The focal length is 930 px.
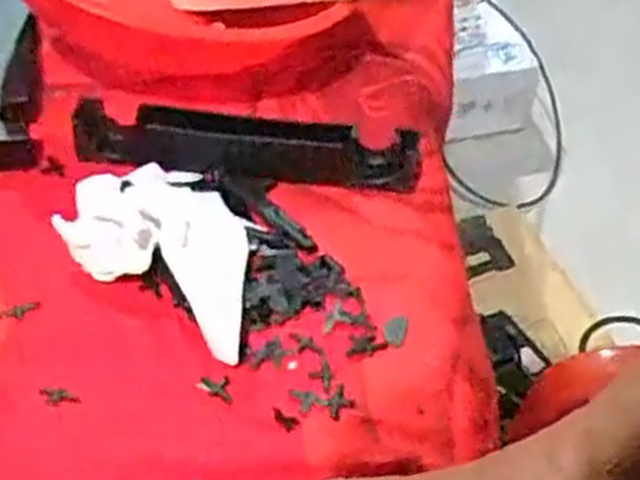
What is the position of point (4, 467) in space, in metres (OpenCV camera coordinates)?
(-0.137, 0.099, 0.399)

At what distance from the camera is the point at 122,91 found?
0.60 meters

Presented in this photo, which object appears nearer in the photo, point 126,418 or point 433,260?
point 126,418

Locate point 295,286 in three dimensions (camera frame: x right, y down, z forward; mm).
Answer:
(-13, 24, 483)

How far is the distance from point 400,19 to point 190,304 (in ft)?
0.96

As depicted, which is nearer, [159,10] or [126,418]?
[126,418]

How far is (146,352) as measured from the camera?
449 mm

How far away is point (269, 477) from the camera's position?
402mm

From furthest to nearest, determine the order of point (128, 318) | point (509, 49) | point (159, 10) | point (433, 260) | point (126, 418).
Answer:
point (509, 49) > point (159, 10) > point (433, 260) > point (128, 318) > point (126, 418)

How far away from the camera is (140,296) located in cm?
47.4

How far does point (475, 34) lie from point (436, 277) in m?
0.91

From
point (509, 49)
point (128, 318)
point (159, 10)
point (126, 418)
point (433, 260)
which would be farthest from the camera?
point (509, 49)

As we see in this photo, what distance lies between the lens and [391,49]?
64.1 cm

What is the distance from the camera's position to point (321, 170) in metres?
0.54

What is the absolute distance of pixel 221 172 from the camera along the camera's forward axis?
52.8 cm

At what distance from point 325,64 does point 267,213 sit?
144mm

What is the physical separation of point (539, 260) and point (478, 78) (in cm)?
42.8

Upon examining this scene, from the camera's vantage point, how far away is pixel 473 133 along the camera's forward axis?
1.36 m

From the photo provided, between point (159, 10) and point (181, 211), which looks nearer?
point (181, 211)

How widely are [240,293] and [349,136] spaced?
0.401 feet

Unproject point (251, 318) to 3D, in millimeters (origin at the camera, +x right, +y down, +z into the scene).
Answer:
(-34, 39, 466)

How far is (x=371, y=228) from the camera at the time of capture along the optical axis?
52.8cm

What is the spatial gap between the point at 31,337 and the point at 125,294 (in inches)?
2.04
